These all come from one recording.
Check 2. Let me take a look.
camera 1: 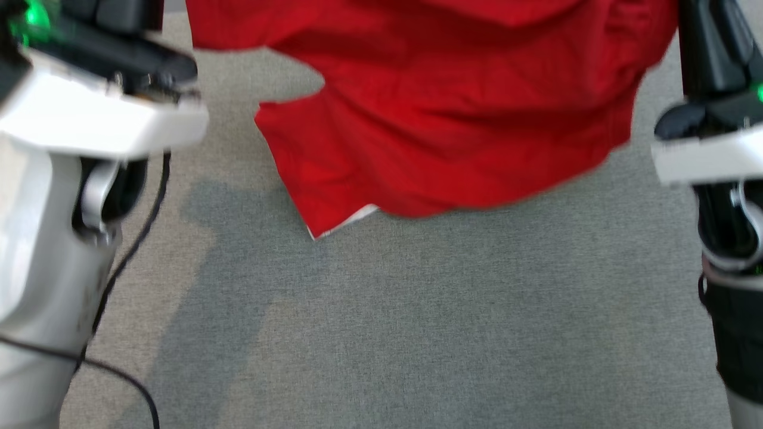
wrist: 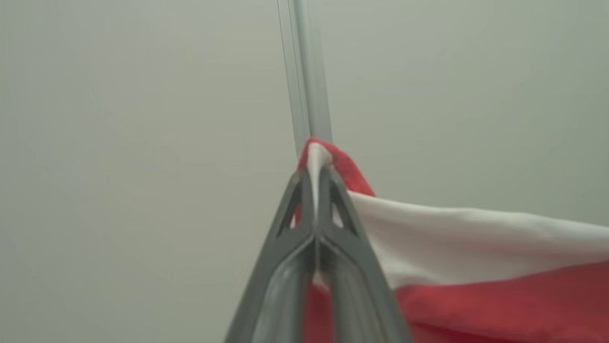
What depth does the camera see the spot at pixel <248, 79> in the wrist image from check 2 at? Approximately 575 mm.
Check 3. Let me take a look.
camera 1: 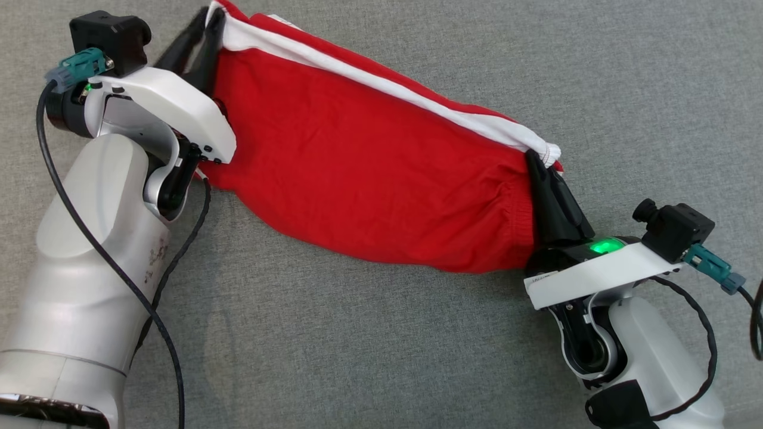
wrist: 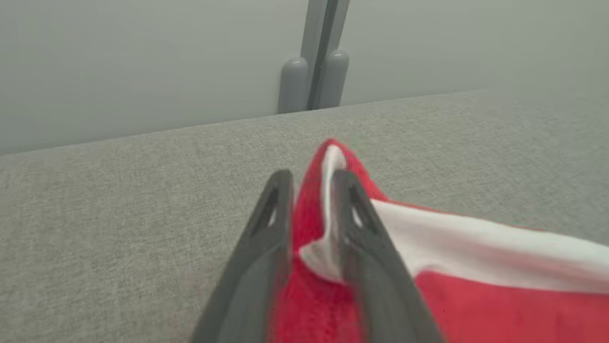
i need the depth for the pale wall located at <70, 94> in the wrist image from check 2 Approximately 478 mm.
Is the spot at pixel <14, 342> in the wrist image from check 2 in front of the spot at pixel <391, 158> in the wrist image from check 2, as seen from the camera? Yes.
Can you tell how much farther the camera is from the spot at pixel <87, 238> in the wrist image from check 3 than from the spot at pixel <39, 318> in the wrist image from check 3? Approximately 25 mm.
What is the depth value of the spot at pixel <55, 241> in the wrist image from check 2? Approximately 477 mm.
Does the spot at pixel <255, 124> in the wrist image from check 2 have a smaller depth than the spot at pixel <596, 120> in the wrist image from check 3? No.
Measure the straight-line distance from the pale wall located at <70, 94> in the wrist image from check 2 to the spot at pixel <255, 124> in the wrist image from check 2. Approximately 250 mm.
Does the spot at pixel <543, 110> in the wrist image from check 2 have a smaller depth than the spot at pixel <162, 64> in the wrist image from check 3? No.
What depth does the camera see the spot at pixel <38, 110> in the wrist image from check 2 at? Approximately 464 mm.
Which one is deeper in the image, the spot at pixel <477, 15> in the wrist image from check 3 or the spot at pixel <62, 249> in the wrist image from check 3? The spot at pixel <477, 15> in the wrist image from check 3.
